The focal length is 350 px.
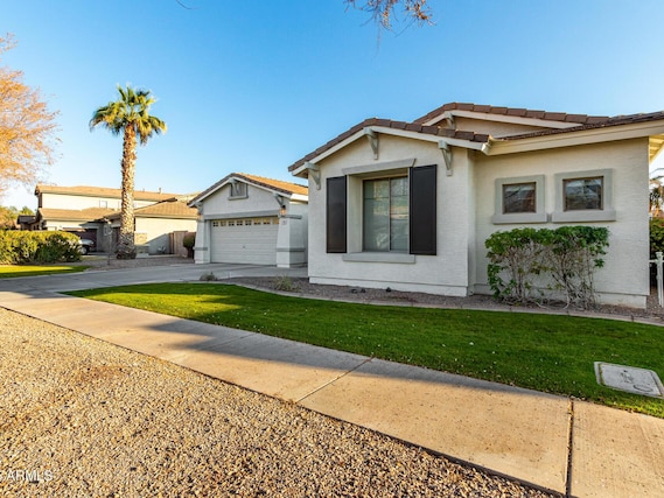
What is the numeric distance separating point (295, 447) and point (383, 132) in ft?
26.1

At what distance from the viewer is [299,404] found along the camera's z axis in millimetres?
3246

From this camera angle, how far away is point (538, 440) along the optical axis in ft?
8.41

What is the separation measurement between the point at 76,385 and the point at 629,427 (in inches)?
204

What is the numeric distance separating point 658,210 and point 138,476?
3848 centimetres

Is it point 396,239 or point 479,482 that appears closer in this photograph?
point 479,482

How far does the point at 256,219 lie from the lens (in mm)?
18026

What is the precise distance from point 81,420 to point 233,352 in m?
1.86

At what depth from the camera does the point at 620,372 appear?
12.2ft

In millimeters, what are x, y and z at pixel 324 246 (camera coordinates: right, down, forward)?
(-200, -69, 10418)

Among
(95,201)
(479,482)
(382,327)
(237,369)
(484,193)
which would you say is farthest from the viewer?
(95,201)

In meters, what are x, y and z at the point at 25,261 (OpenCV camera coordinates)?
(-16.74, 0.70, 19.63)

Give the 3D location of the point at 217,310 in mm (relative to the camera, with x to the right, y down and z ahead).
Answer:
(-2296, 1245, 7110)

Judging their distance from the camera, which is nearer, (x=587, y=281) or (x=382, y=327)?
(x=382, y=327)

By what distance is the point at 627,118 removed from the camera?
6.65 meters

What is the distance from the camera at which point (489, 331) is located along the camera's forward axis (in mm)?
5345

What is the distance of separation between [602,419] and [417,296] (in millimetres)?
5554

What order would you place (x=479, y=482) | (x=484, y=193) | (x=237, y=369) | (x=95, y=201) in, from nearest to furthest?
1. (x=479, y=482)
2. (x=237, y=369)
3. (x=484, y=193)
4. (x=95, y=201)

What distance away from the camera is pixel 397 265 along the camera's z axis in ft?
30.0

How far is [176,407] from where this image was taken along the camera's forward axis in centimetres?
324

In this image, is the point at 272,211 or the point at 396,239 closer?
the point at 396,239

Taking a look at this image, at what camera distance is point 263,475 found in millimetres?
2287

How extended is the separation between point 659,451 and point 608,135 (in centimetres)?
670
